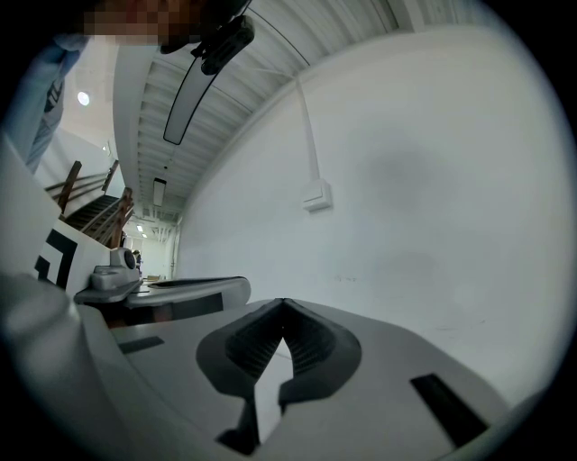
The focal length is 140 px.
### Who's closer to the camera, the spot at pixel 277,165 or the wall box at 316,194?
The wall box at 316,194

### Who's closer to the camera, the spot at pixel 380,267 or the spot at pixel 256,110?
The spot at pixel 380,267

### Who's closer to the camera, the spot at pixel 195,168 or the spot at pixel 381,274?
The spot at pixel 381,274

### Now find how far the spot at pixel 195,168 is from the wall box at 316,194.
Around 225.6 centimetres

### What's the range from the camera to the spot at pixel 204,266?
Around 111.4 centimetres

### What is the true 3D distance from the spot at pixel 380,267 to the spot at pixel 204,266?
Around 131.7 centimetres

